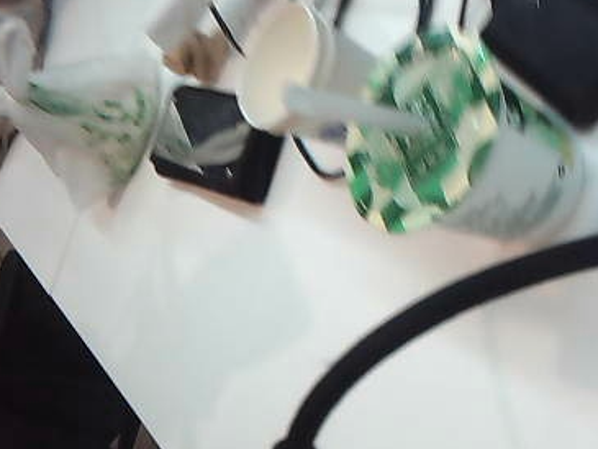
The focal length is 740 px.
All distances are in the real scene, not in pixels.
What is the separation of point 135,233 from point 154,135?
0.341 ft

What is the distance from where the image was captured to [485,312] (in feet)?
1.29

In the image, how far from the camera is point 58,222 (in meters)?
0.94

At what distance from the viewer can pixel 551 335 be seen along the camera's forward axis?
0.36 m

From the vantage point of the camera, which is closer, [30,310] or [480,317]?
[480,317]

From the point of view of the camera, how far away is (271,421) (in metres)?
0.52

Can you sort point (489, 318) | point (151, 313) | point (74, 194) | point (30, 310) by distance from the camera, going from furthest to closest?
point (30, 310)
point (74, 194)
point (151, 313)
point (489, 318)

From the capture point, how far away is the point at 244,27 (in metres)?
0.67

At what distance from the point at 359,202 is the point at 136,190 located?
47.7 centimetres

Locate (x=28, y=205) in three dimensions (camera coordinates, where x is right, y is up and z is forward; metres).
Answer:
(-0.365, 0.024, 1.045)

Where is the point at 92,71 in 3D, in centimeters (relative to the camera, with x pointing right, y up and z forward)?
(-20.6, 15.3, 77.7)

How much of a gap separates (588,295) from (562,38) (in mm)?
126

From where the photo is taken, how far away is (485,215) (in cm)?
32.7

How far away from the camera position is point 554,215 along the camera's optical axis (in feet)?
1.16

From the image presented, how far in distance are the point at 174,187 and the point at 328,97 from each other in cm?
43.5

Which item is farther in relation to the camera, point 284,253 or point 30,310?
point 30,310

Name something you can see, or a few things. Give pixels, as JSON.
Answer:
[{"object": "cable", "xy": [505, 271]}]

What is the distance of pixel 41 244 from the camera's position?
96.9 cm
